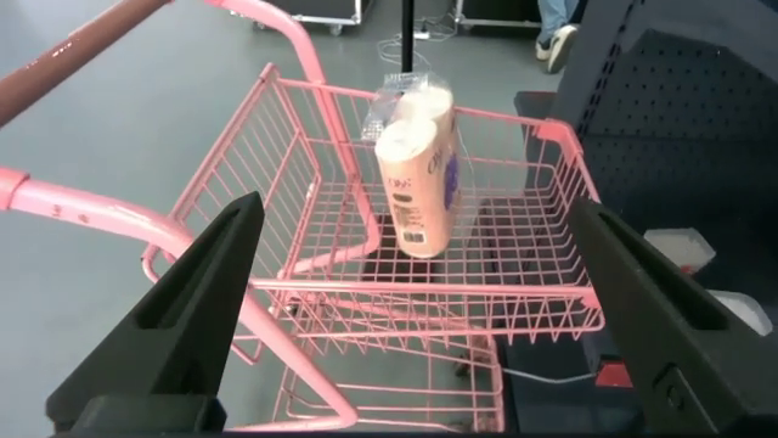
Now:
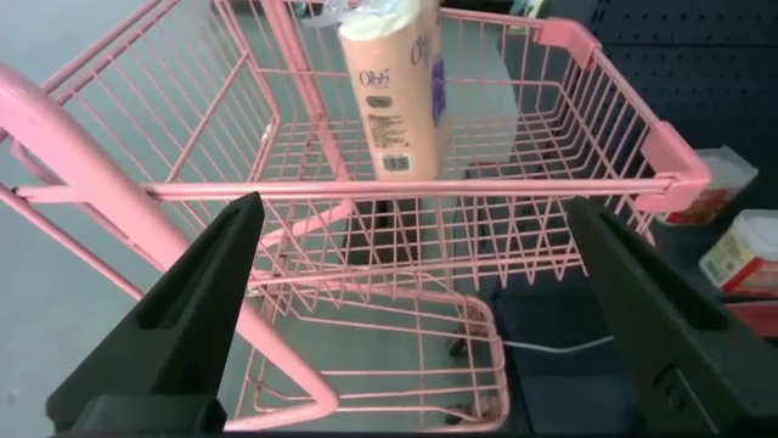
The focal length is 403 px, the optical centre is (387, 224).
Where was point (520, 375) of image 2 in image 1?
[515, 401]
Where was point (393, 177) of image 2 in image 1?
[411, 246]
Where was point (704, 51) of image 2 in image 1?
[681, 144]
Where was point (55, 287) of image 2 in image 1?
[114, 290]
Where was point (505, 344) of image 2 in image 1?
[504, 372]
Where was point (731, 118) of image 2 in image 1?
[708, 195]
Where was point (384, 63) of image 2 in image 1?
[407, 175]
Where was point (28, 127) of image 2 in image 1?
hidden
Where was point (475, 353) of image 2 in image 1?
[477, 378]
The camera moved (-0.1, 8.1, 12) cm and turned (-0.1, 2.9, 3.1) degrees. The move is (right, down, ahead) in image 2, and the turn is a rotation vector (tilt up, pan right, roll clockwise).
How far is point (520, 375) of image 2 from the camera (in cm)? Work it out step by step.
In image 1: (515, 401)
Lens distortion: small
With the camera's turn undone = (515, 401) rotated by (0.1, -2.9, -3.1) degrees = (502, 391)
Disparity in x = 502 - 520 = -18 px
Pixels from centre = 502 - 387 = 115 px
Depth = (focal length * move right - pixels from centre * move ahead) / disparity = (403 * (-0.1) - 115 * 12) / (-18) = (-40.3 - 1380) / (-18) = -1420.3 / (-18) = 78.9 cm
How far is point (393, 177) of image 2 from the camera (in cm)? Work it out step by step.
In image 1: (411, 246)
Lens distortion: small
With the camera's turn undone = (411, 246) rotated by (0.1, -2.9, -3.1) degrees = (392, 244)
Disparity in y = 244 - 177 = 67 px
Pixels from centre = 244 - 224 = 20 px
Depth = (focal length * move down - pixels from centre * move ahead) / disparity = (403 * 8.1 - 20 * 12) / 67 = (3264.3 - 240) / 67 = 3024.3 / 67 = 45.1 cm
